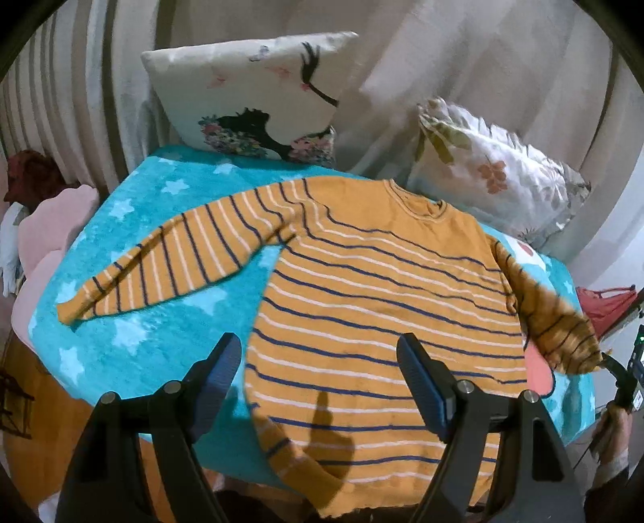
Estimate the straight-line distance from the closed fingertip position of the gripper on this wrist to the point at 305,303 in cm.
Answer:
16.1

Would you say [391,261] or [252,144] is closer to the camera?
[391,261]

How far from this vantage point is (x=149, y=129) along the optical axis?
0.395 m

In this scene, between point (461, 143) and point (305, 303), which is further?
point (461, 143)

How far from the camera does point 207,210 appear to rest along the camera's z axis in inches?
13.57

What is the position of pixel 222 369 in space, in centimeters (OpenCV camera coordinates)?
(-3.7, 3.8, 8.4)

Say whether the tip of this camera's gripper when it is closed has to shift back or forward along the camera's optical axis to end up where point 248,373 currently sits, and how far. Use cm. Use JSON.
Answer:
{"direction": "forward", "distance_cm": 9.7}

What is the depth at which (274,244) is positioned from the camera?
34.2 centimetres

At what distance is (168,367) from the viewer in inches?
8.73

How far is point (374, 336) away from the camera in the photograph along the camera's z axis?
0.910 ft

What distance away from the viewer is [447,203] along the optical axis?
0.453 metres

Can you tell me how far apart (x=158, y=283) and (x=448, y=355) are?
0.382m

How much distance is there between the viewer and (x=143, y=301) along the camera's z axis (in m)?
0.249

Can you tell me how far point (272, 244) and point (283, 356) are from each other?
15.9 cm

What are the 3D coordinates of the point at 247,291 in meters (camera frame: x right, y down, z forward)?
(-0.087, 0.027, 0.296)

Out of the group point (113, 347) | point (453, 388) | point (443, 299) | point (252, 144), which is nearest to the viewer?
point (453, 388)

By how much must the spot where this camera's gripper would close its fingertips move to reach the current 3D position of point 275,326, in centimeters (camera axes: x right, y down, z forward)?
(-4.8, 2.9, 13.7)

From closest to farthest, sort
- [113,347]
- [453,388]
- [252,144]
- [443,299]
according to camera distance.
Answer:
[453,388] < [113,347] < [443,299] < [252,144]

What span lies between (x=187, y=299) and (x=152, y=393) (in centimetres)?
12.3

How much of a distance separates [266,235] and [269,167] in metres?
0.203

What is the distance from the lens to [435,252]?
38.1 cm

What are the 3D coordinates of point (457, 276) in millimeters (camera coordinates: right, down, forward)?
(223, 12, 357)

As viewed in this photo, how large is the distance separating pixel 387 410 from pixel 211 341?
0.203m

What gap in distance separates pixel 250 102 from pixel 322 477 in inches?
19.34

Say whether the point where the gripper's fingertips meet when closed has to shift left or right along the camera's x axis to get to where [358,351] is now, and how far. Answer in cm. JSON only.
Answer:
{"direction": "right", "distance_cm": 4.4}

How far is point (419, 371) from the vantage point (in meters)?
0.078

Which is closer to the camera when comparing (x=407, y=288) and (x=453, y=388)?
(x=453, y=388)
